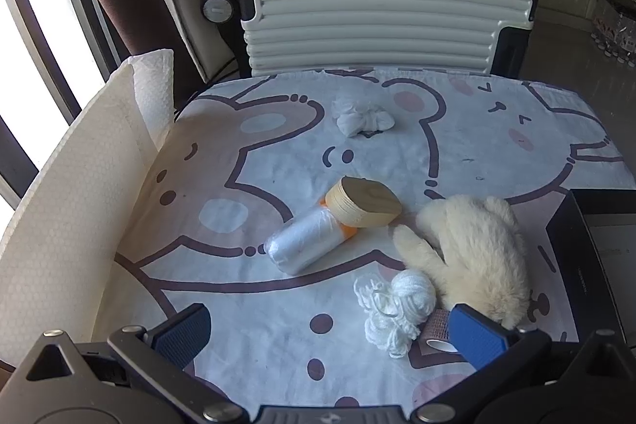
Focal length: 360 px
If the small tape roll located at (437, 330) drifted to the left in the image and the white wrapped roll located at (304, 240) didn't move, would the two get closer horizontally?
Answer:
yes
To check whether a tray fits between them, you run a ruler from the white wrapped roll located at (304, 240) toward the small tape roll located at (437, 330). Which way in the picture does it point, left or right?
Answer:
right
